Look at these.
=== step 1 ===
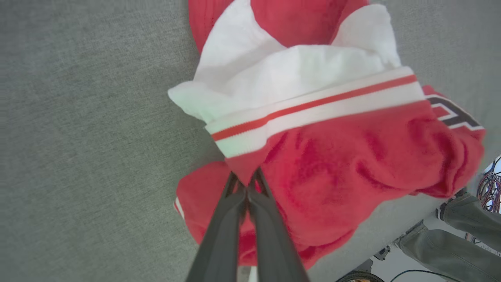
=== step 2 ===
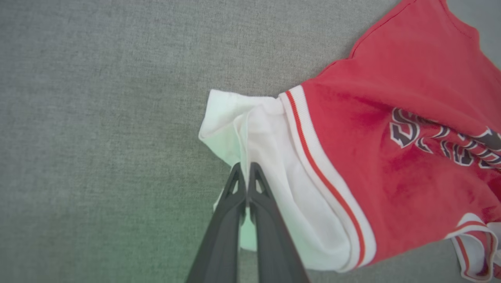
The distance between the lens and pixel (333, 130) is one hundred twenty-eight millimetres.
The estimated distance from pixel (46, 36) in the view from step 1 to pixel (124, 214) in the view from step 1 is one hundred twenty-five millimetres.
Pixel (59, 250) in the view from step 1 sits one hundred twenty-six millimetres from the camera.
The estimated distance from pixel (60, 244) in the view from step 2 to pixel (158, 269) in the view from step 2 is fifty-five millimetres.
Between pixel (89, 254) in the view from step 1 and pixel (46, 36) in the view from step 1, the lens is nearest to pixel (46, 36) in the view from step 1.
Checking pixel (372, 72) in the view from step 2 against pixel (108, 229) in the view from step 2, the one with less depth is pixel (108, 229) in the view from step 2.
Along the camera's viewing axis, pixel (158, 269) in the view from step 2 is one hundred thirteen millimetres out.
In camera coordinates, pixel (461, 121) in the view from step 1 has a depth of one hundred eight millimetres.
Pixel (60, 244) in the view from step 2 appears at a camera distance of one hundred millimetres.
